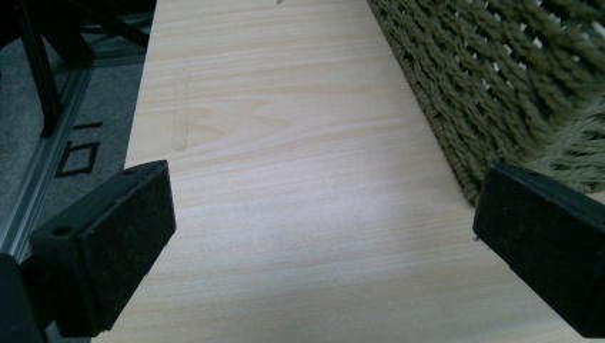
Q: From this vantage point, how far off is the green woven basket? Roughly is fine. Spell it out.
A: Twelve centimetres.
